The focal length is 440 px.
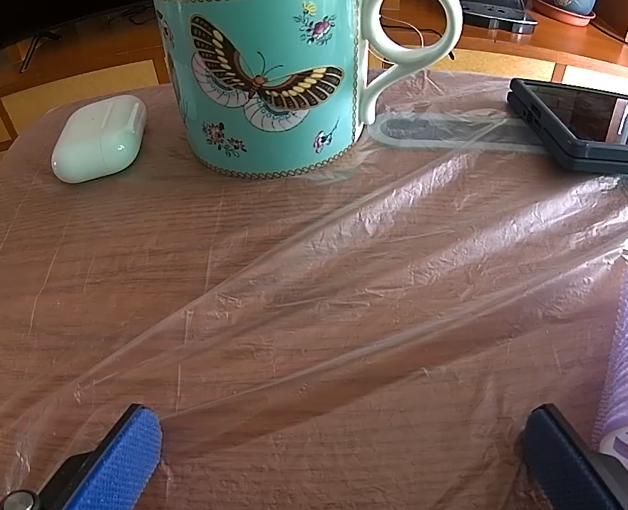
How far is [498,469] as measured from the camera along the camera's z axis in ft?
0.32

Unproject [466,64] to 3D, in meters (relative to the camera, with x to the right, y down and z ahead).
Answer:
(0.381, -0.497, 1.002)

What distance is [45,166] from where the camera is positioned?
19.6 centimetres

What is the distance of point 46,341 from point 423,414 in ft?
0.41

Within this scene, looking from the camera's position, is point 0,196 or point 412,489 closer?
point 412,489

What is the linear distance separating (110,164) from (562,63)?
1187 mm

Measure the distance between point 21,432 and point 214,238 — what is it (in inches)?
3.74

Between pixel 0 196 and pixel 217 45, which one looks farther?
pixel 0 196

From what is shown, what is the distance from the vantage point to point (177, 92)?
0.16 metres

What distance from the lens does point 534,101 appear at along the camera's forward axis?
0.19 meters

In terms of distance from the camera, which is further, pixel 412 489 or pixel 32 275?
pixel 32 275

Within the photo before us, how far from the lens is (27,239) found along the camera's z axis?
16.2cm

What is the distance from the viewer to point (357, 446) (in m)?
0.10

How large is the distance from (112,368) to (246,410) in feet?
0.15

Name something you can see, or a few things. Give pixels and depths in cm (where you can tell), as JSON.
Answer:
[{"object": "white earbud case", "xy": [98, 139], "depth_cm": 17.6}, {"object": "butterfly mug", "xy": [266, 64], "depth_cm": 13.6}, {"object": "clear plastic film", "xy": [316, 283]}]

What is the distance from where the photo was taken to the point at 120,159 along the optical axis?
180mm

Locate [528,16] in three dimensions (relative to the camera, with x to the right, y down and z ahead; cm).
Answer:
(58.2, -68.7, 99.0)

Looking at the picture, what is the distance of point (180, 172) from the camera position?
0.18 m
